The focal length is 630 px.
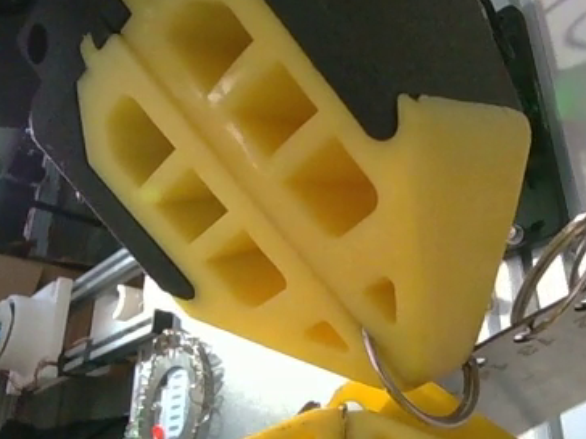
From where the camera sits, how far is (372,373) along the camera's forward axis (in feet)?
0.28

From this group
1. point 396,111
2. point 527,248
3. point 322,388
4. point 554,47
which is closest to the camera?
point 396,111

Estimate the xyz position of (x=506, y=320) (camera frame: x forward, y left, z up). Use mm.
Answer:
(407, -140, -67)

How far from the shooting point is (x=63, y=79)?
0.303ft

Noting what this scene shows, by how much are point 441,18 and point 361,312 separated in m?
0.04

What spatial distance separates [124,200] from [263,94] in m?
0.03

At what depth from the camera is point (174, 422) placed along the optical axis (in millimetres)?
685

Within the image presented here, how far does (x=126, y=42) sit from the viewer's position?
0.08 meters

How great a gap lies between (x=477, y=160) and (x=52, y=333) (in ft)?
3.14

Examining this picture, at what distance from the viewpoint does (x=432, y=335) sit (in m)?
0.08

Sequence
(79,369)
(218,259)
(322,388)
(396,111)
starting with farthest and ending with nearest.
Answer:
(79,369)
(322,388)
(218,259)
(396,111)

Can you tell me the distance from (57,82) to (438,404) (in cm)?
7.2

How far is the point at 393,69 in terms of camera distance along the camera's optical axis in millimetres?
70

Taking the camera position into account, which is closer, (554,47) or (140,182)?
(140,182)

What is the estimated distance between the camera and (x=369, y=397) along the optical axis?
94 millimetres

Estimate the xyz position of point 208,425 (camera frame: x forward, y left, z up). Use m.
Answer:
(0.637, 0.083, -0.205)

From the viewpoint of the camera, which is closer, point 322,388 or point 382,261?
point 382,261

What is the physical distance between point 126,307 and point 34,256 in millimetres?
2115

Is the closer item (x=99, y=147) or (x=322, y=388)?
(x=99, y=147)

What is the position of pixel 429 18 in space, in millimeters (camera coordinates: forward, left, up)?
(87, -19, 28)

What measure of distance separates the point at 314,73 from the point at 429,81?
14 millimetres

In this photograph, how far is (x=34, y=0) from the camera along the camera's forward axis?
100 millimetres

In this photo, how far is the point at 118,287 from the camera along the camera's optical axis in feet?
2.82
